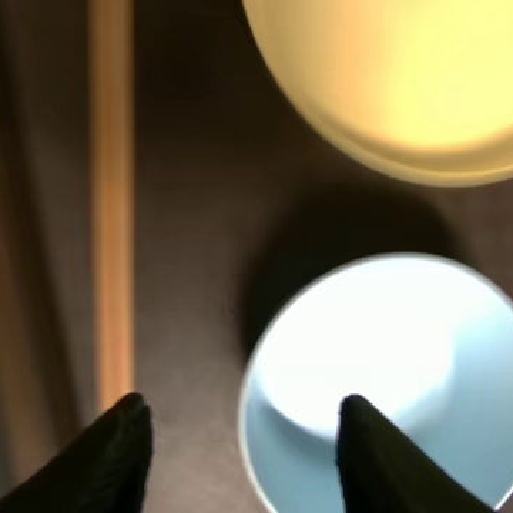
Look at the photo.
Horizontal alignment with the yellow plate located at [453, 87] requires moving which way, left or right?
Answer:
right
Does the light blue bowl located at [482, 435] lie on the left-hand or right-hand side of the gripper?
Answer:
right
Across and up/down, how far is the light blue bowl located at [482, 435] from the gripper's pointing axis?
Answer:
right by 11.0 centimetres, down by 8.9 centimetres
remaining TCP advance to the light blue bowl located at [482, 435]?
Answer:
7.9 centimetres
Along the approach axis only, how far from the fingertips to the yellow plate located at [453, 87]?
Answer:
15.1 centimetres
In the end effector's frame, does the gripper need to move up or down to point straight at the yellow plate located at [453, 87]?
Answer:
up
